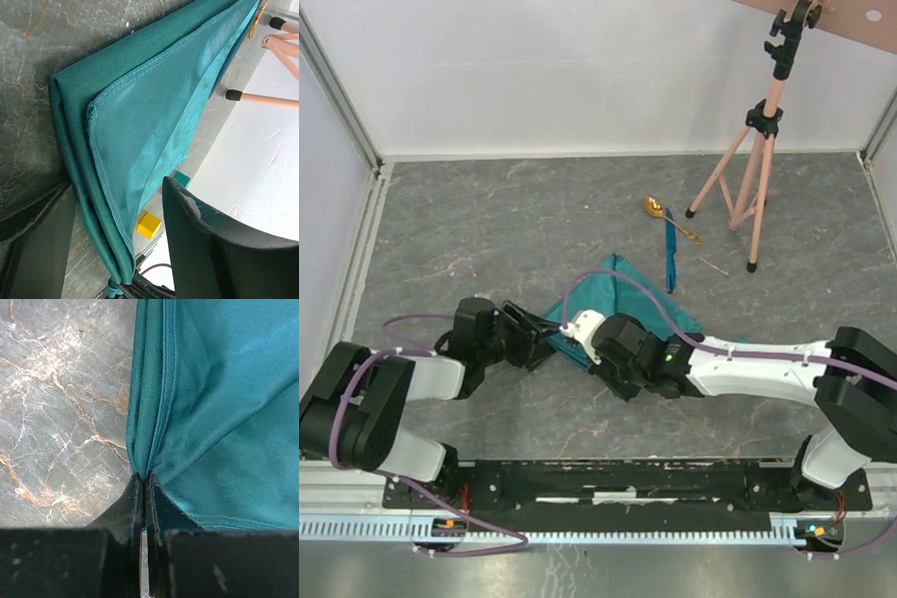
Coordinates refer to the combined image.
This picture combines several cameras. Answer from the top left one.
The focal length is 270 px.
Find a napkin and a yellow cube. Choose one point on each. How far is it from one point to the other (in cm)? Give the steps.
Napkin: pixel (145, 112), depth ~ 16.3 cm
Yellow cube: pixel (149, 224), depth ~ 39.8 cm
Difference in the image plane ~ 13.5 cm
Depth difference = 39.8 - 16.3 = 23.5 cm
Straight-line distance = sqrt(difference in the image plane**2 + depth difference**2) = sqrt(13.5**2 + 23.5**2) = 27.1 cm
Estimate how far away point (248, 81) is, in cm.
74.8
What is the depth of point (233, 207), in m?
0.773
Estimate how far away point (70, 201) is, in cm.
13.2
